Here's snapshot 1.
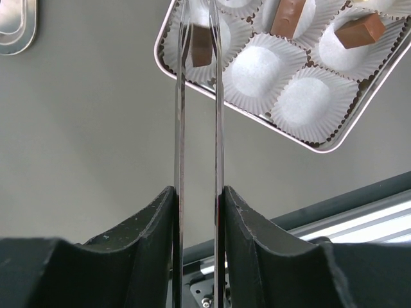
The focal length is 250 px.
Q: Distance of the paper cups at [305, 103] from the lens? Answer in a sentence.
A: The camera is separated from the paper cups at [305, 103] by 10.2 in.
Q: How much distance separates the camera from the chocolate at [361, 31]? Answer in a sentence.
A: Relative to the camera, the chocolate at [361, 31] sits at a depth of 8.4 in.
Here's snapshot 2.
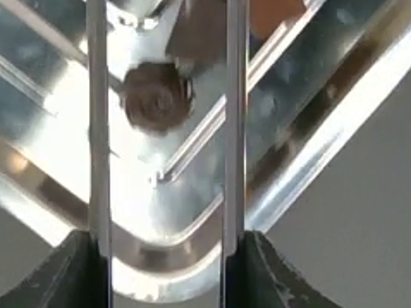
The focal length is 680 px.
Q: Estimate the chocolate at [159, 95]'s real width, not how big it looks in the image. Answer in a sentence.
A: The physical width of the chocolate at [159, 95] comes out to 1.1 in.
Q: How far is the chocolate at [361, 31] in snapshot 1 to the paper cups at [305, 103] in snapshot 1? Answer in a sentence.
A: The real-world distance between the chocolate at [361, 31] in snapshot 1 and the paper cups at [305, 103] in snapshot 1 is approximately 3.0 in.
